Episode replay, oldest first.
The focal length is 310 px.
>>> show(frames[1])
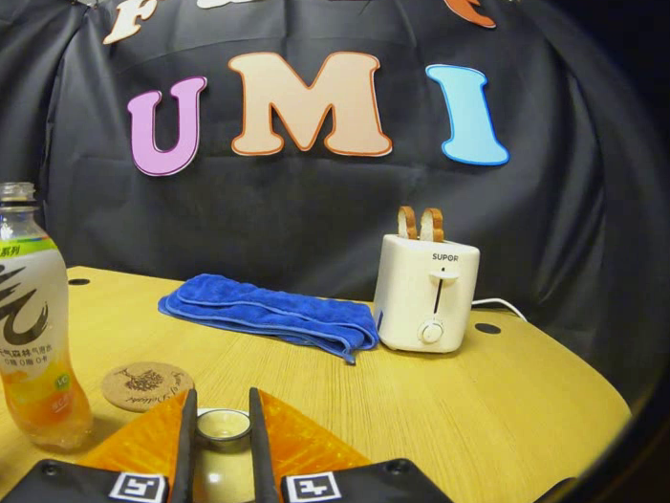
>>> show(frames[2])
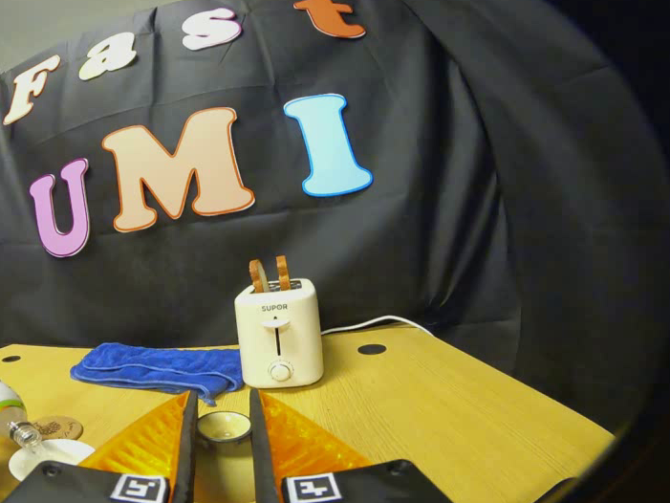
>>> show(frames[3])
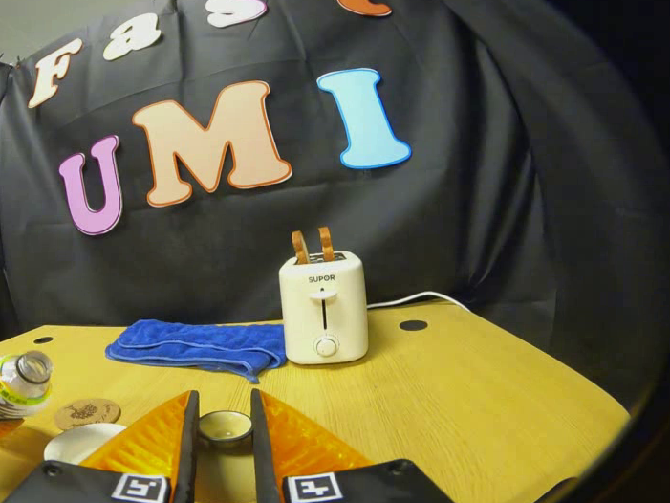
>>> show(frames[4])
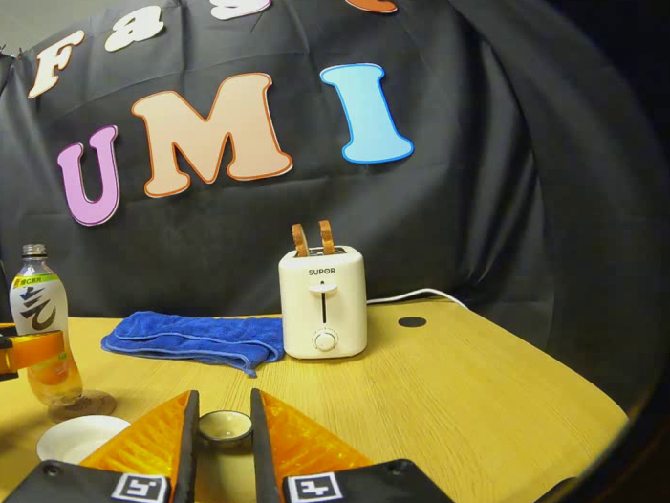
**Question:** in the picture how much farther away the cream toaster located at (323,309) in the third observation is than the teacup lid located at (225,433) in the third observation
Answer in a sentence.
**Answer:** It's 0.319 meters farther away.

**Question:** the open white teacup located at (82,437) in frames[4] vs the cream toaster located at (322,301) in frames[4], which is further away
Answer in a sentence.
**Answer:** The farther one is the cream toaster.

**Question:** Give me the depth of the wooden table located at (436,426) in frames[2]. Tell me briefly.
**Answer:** Looks like 0.294 meters.

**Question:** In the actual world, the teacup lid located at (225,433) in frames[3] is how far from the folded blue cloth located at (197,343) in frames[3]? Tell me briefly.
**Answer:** Around 0.412 meters, point to point.

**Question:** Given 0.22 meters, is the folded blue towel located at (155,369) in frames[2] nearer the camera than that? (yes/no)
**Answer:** no

